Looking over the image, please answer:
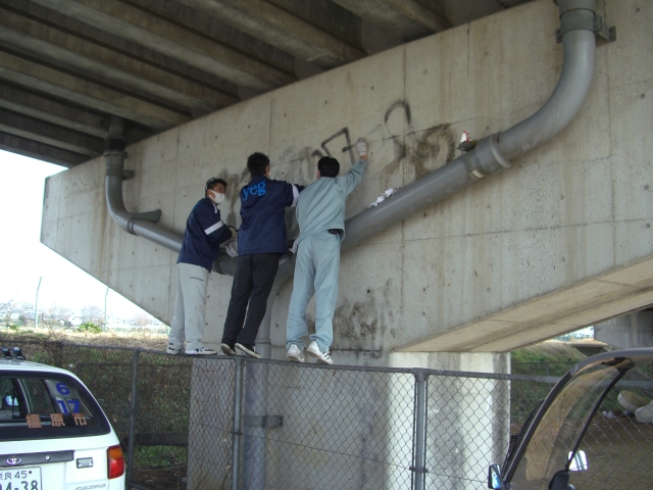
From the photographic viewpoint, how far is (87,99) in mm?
7660

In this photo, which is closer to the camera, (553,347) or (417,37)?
(417,37)

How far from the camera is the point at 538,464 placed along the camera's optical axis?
2.87m

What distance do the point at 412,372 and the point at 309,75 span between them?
4.05 meters

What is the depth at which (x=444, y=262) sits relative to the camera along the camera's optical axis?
5387mm

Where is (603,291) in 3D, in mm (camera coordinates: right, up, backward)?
(2226, -373, -5133)

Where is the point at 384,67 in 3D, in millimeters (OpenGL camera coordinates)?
(548, 1681, -6066)

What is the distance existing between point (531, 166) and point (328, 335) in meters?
2.12

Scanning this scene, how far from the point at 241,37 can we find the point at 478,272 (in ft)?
11.5

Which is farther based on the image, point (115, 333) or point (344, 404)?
point (115, 333)

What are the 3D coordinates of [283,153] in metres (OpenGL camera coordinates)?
(-0.46, 0.98, -6.85)

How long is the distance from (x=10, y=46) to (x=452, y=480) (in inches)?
252

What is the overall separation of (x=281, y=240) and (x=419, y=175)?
141 cm

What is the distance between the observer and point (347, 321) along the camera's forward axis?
6.00 meters

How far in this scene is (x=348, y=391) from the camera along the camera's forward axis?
18.9 ft

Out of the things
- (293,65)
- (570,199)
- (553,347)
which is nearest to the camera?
(570,199)

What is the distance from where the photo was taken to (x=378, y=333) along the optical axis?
577cm

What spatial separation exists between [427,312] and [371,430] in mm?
1135

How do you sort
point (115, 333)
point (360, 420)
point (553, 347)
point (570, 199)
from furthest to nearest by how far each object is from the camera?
point (553, 347), point (115, 333), point (360, 420), point (570, 199)

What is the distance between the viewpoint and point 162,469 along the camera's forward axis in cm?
785

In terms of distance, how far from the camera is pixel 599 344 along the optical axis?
2911cm

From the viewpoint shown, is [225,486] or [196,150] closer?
[225,486]

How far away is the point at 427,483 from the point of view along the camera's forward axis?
5867mm
